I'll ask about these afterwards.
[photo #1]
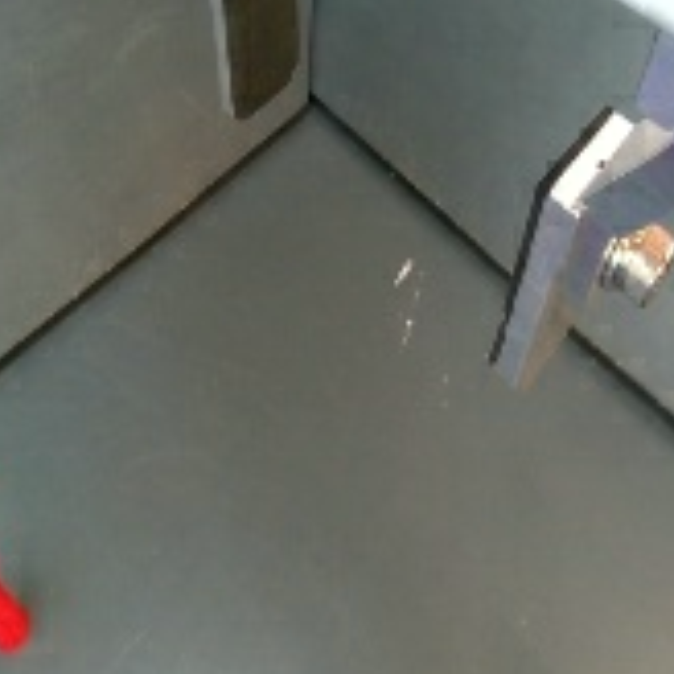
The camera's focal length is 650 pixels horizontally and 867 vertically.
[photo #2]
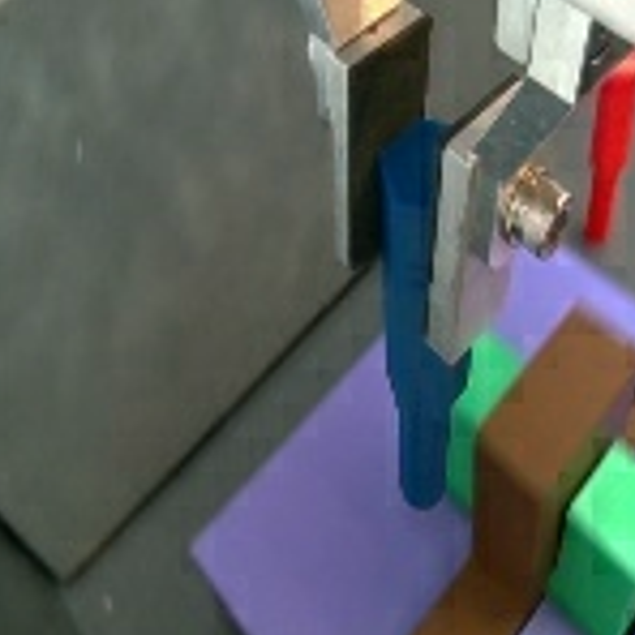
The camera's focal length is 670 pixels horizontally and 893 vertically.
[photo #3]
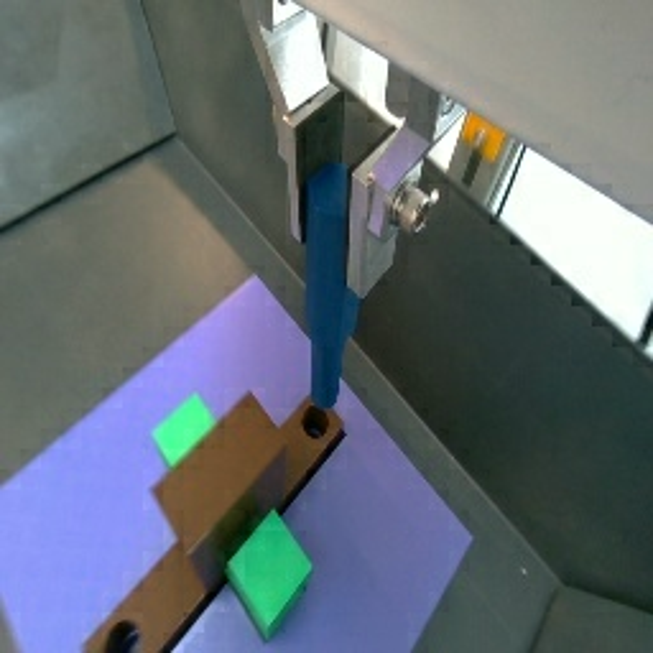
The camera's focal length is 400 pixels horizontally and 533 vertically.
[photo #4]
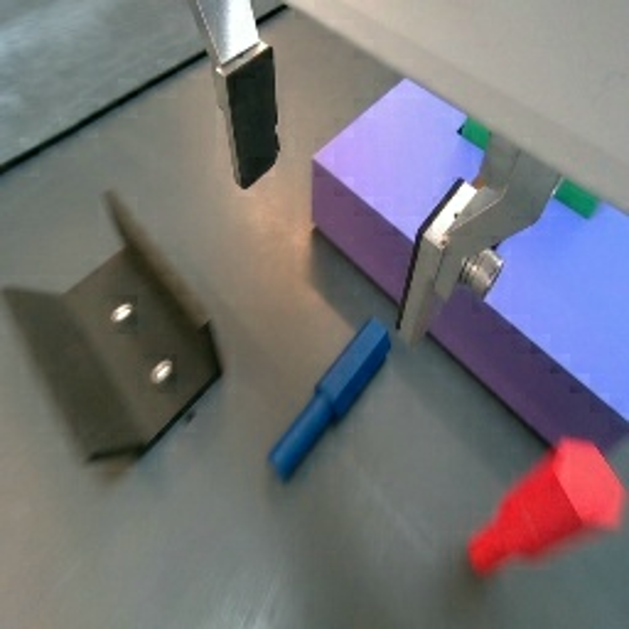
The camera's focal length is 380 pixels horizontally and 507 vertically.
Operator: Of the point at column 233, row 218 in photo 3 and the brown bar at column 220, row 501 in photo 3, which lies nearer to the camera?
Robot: brown bar at column 220, row 501 in photo 3
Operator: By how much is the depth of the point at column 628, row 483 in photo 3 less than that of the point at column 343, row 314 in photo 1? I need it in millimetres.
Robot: 99
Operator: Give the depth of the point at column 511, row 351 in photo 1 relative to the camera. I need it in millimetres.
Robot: 132
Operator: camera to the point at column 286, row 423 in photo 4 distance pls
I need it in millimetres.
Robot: 248
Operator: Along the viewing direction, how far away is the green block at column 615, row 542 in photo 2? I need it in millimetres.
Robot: 224
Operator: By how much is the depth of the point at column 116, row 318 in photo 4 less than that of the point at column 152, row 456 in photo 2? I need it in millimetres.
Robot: 131
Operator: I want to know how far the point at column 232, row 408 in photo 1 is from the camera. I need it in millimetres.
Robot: 336
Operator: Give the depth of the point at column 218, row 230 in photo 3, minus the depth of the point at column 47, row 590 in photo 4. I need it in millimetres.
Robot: 234
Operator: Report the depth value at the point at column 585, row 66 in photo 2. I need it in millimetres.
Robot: 101
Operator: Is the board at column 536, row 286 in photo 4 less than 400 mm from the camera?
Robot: yes
